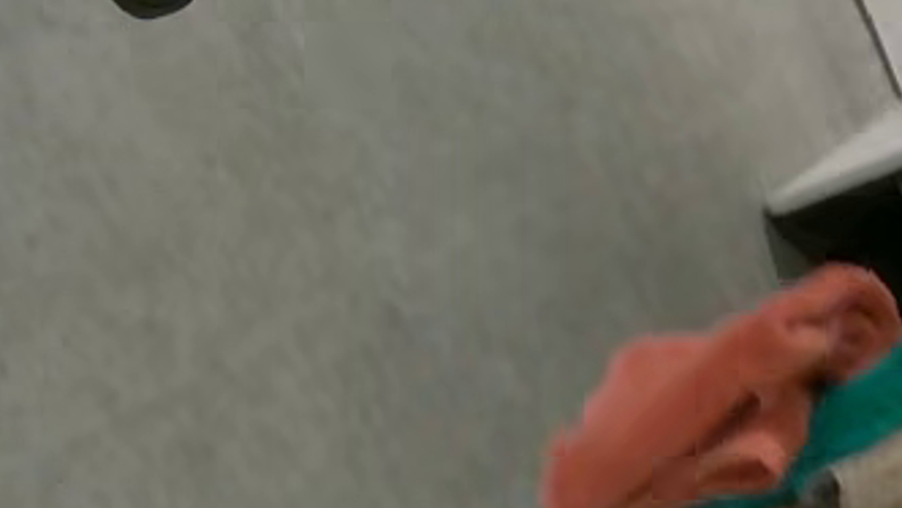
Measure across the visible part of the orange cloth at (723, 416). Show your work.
Real span: about 10.2 cm
Edges: (692, 335), (752, 490)
Span in pixels = sqrt((752 - 692)^2 + (490 - 335)^2) = 166 px
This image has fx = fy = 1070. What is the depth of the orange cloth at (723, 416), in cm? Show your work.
Distance = focal length * real span / span in pixels = 1070 * 10.2 / 166 = 65.7 cm
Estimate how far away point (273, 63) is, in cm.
99.8
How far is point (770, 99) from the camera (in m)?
1.992
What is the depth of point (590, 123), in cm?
143.2
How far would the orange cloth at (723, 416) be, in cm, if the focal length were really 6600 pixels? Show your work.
Distance = focal length * real span / span in pixels = 6600 * 10.2 / 166 = 405.5 cm
